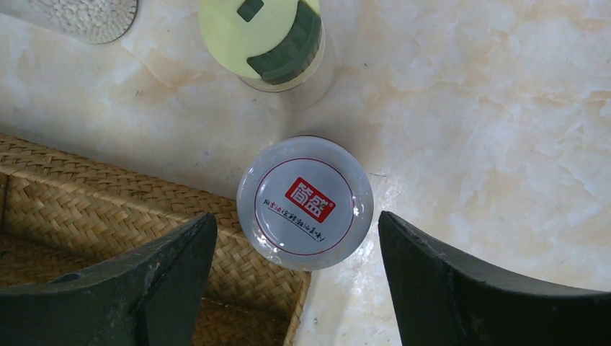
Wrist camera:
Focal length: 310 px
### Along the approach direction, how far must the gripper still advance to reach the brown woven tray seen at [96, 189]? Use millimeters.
About 33mm, forward only.

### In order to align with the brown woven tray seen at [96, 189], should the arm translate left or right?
Hmm, left.

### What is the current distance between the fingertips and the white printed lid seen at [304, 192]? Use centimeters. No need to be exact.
2cm.

